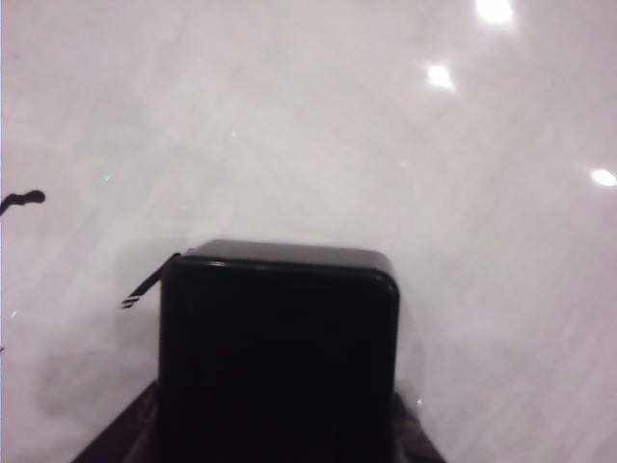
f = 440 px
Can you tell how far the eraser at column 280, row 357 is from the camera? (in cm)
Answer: ~9.5 cm
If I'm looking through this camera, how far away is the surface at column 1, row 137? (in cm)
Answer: ~11.6 cm
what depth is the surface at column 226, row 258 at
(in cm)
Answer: ~9.5 cm
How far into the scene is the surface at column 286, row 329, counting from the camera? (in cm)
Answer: ~9.5 cm
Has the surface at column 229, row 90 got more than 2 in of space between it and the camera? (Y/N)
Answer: Y
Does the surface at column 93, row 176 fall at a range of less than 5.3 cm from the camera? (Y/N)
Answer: N
